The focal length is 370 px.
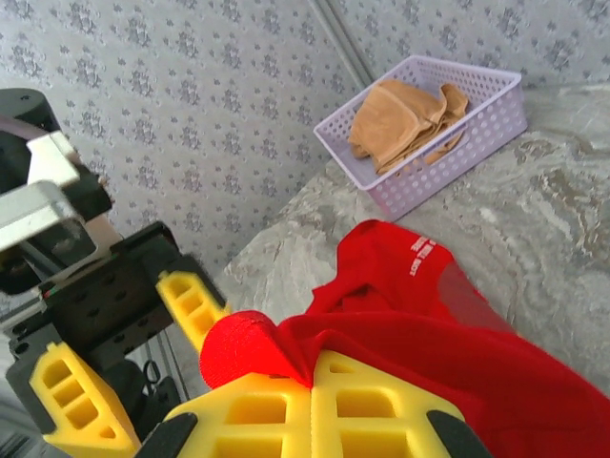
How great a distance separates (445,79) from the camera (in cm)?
67.2

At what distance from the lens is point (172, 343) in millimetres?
692

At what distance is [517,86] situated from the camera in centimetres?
47.7

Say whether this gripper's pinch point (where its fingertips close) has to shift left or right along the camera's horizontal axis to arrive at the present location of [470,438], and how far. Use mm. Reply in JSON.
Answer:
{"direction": "right", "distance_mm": 24}

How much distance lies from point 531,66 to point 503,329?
18.49 inches

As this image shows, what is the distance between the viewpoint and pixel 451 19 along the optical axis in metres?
0.629

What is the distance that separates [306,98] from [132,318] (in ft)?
2.373

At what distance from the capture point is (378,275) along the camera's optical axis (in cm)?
45.1

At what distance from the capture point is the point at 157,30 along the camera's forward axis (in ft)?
2.220

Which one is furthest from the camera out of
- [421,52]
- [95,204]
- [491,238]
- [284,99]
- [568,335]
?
[284,99]

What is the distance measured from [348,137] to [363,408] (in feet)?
2.400

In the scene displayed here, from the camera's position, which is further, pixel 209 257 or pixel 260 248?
pixel 209 257

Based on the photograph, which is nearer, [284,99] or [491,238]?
[491,238]

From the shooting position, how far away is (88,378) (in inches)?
6.72

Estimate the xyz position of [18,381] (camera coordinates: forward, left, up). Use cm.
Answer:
(16.6, 12.9, -6.8)

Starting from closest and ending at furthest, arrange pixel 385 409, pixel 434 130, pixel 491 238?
1. pixel 385 409
2. pixel 491 238
3. pixel 434 130

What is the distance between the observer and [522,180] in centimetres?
46.6

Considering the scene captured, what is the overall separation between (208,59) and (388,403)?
783mm

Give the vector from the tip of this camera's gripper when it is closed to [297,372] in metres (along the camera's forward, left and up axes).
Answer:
(-0.021, 0.003, 0.008)

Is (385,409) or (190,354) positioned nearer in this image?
(385,409)

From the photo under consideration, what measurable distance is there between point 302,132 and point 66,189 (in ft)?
2.437

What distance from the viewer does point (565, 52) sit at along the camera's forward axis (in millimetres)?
535

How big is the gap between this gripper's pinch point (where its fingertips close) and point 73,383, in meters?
0.138

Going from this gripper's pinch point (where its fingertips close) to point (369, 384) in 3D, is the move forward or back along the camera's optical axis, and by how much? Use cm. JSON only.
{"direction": "back", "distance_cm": 2.0}

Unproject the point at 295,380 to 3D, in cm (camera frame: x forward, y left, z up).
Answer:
(7.3, 0.2, -3.0)

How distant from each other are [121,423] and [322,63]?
0.833 metres

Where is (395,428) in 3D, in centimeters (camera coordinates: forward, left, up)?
(5.9, -1.4, -3.2)
